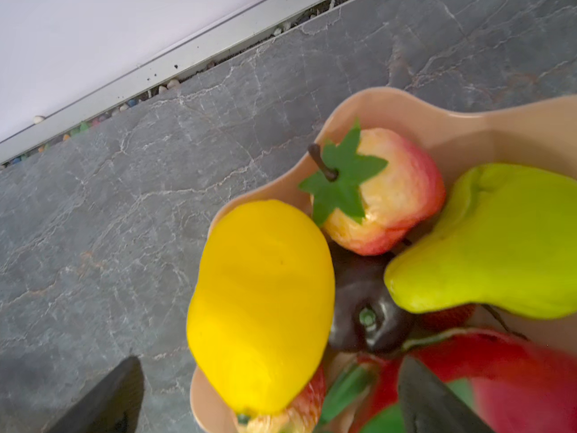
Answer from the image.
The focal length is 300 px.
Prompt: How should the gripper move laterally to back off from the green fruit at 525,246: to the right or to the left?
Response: left

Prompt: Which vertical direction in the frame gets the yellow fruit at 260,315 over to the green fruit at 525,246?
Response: up

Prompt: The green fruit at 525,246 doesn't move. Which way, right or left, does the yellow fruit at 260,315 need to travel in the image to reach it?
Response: right

